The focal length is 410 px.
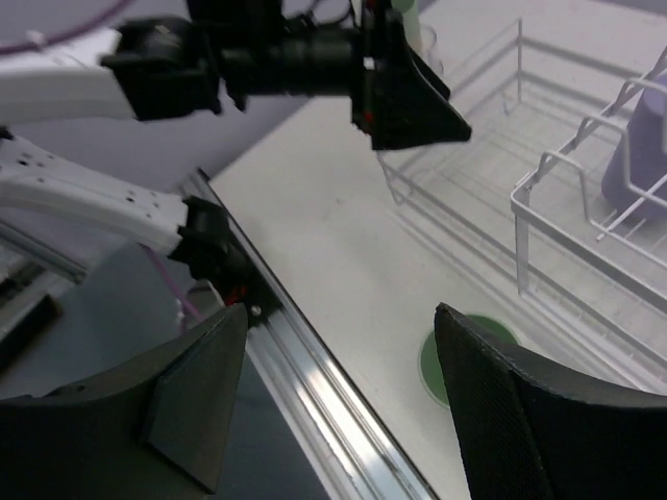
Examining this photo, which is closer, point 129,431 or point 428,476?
point 129,431

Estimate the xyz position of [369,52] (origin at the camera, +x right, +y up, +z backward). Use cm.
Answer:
(2.1, 15.5, -30.9)

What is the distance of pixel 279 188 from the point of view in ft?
2.335

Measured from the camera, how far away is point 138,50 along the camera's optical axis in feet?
1.007

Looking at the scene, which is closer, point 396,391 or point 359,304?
point 396,391

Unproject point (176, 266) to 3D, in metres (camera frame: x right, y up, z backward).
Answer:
(-0.280, -0.016, -0.692)

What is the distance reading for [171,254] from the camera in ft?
1.699

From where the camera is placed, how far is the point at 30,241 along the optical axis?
2.211ft

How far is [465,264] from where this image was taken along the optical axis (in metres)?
0.521

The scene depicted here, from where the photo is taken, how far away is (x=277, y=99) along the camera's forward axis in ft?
2.686

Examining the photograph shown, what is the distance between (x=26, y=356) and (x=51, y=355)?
6.0 cm

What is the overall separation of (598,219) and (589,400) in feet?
1.682

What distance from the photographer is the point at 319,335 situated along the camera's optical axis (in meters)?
0.545

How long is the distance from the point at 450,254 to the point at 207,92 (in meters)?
0.350

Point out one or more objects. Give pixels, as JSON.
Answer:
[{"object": "green cup", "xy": [437, 374]}]

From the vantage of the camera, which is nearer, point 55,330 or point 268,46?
point 268,46

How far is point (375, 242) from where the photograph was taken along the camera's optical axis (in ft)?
1.920

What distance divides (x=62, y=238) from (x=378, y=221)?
1.863 ft
